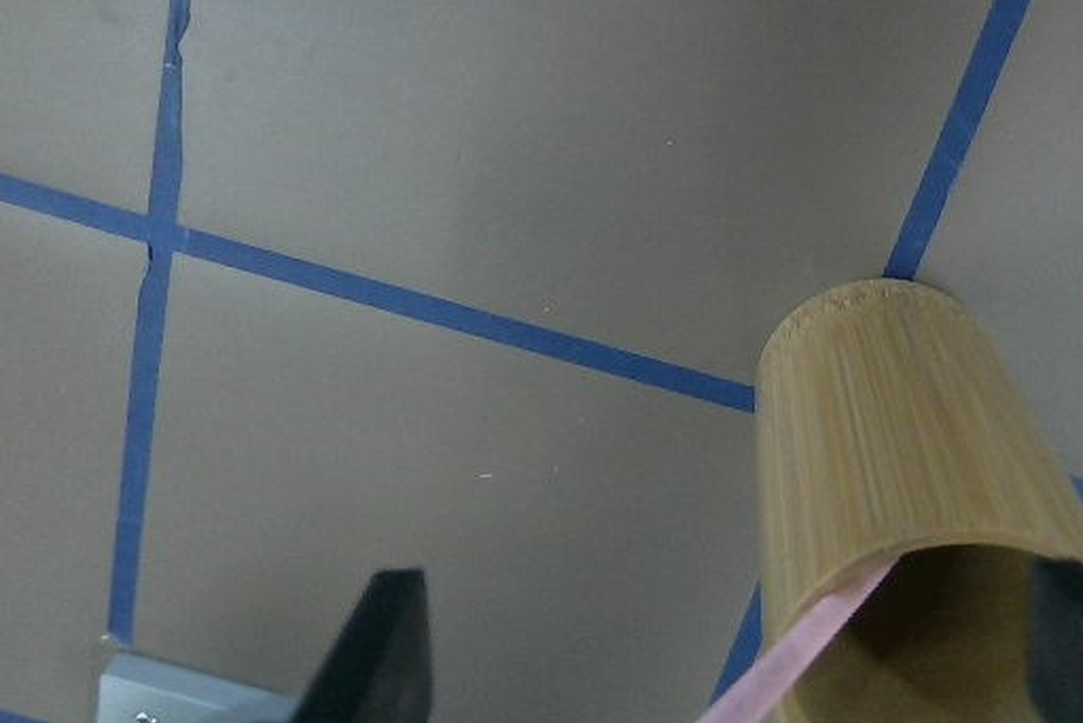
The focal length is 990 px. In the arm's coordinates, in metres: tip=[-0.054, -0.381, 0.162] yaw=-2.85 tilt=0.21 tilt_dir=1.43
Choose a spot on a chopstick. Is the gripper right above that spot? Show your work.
Chopstick: pixel (783, 677)
Spot straight below the gripper: (729, 259)
Offset right in the picture ≈ 0.010 m
Offset up in the picture ≈ -0.025 m
Picture right, in the arm's axes = (cos(yaw), sin(yaw)) = (cos(-2.85), sin(-2.85)) = (-0.958, -0.287)
Picture up, in the arm's axes = (-sin(yaw), cos(yaw)) = (0.287, -0.958)
Move = offset right * picture right + offset up * picture up = 0.010 * (-0.958, -0.287) + (-0.025) * (0.287, -0.958) = (-0.017, 0.021) m
Goal = tip + move = (-0.054, -0.381) + (-0.017, 0.021) = (-0.071, -0.360) m
Length of the move = sqrt((-0.017)^2 + 0.021^2) = 0.027 m
Lined up (within 0.02 m)? 0.027 >= 0.02, so no
